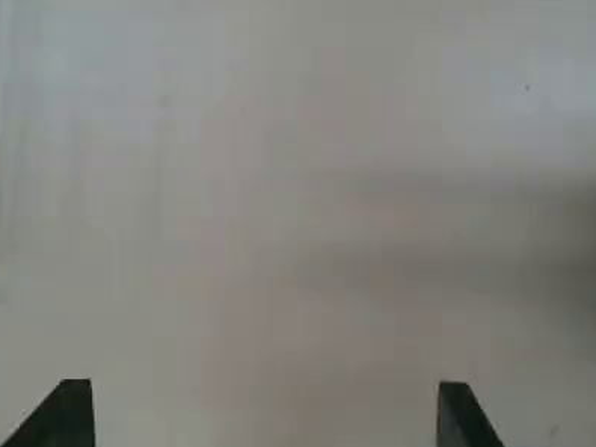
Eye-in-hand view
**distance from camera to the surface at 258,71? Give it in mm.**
589 mm.

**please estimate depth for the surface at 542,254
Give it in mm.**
646 mm.

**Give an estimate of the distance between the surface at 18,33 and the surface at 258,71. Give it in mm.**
239 mm.

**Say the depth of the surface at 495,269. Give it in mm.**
645 mm.

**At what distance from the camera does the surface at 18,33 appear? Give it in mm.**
567 mm.

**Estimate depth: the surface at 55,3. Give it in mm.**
564 mm.

